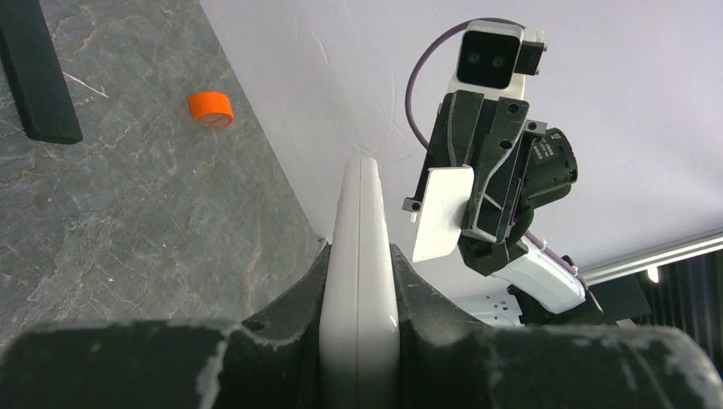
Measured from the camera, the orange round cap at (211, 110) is fifty centimetres away.
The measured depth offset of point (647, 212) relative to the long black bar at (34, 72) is forty-nine centimetres.
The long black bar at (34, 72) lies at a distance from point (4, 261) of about fifteen centimetres.
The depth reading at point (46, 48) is thirty centimetres.
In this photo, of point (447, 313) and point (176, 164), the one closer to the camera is point (447, 313).
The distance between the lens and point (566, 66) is sixty-eight centimetres.
